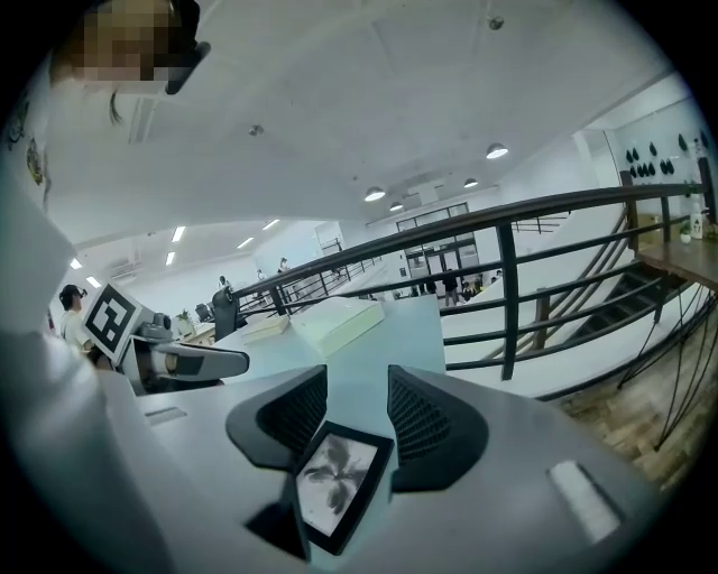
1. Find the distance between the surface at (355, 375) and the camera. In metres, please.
About 0.33 metres
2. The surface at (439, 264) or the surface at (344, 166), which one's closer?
The surface at (344, 166)
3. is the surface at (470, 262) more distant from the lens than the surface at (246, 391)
Yep
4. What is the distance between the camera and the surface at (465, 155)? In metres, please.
About 3.76 metres
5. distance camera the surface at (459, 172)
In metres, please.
About 4.33 metres
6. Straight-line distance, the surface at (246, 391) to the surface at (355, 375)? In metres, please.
About 0.31 metres
